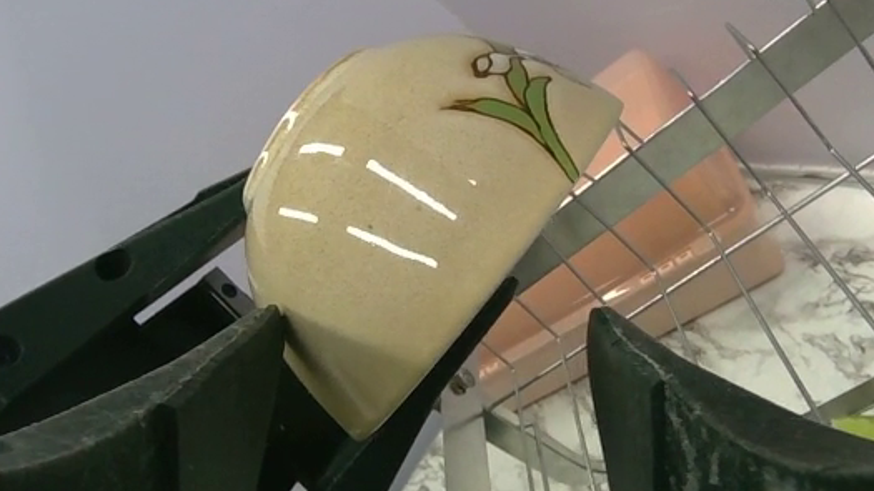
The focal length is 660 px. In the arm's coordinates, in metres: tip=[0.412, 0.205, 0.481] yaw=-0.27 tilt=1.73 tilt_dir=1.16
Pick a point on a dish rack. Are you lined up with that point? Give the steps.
Dish rack: at (848, 19)
Where the gripper would land if lowered vertically: (440, 321)
Gap right in the picture ≈ 0.130 m
Gap up in the picture ≈ 0.155 m
Picture right, in the arm's axes = (cos(yaw), sin(yaw)) = (cos(-0.27), sin(-0.27)) = (0.964, -0.267)
Picture up, in the arm's axes = (-sin(yaw), cos(yaw)) = (0.267, 0.964)
Move = gap right × picture right + gap up × picture up = 0.130 × (0.964, -0.267) + 0.155 × (0.267, 0.964) = (0.167, 0.115) m
Target = tip + move = (0.412, 0.205) + (0.167, 0.115) = (0.579, 0.320) m
Length of the move = √(0.167² + 0.115²) = 0.203 m
Lined up (within 0.02 m)? 0.203 ≥ 0.02, so no
